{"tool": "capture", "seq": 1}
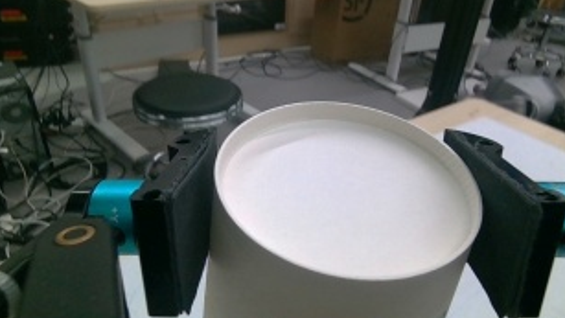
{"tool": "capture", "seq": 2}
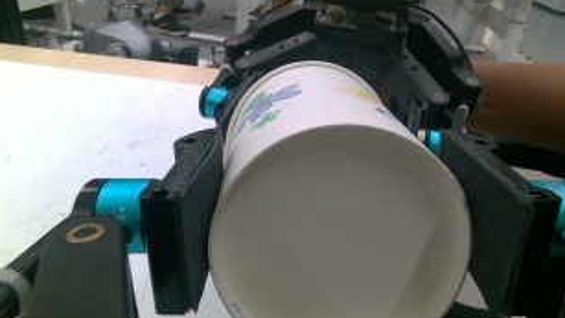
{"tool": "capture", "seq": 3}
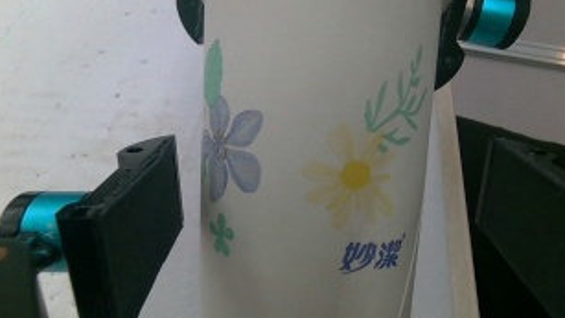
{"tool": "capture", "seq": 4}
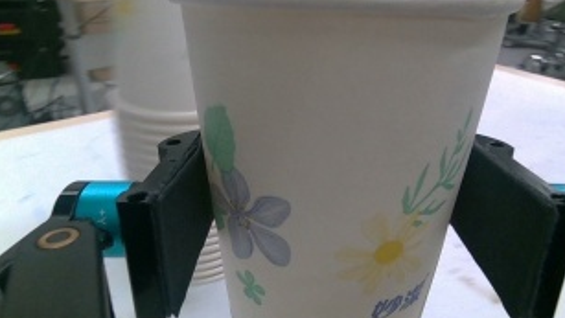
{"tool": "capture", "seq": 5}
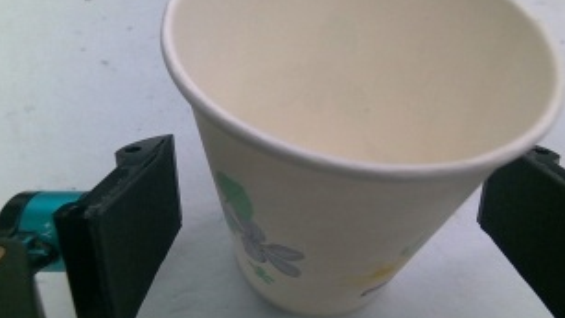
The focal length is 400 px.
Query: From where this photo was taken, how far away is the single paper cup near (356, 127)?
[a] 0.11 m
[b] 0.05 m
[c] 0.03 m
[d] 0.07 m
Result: a
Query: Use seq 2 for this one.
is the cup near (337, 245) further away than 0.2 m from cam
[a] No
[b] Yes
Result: a
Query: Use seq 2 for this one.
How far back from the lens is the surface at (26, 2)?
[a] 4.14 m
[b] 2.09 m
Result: b
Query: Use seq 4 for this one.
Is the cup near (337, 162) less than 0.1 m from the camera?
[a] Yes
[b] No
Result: a
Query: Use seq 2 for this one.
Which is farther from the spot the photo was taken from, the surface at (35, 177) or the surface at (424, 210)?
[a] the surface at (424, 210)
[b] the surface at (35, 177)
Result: b
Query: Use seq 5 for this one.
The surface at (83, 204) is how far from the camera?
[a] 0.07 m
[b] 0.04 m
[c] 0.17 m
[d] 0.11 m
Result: a
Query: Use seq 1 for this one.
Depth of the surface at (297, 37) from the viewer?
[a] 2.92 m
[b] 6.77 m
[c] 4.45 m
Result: a
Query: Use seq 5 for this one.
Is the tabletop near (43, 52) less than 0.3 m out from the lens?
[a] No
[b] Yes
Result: b
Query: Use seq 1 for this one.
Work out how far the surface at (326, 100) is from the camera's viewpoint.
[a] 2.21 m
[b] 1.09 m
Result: a
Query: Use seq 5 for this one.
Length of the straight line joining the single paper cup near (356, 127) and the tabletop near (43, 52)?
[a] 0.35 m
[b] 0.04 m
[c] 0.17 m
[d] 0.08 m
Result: c
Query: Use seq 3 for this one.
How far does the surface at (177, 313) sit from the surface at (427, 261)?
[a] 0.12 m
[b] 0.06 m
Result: a
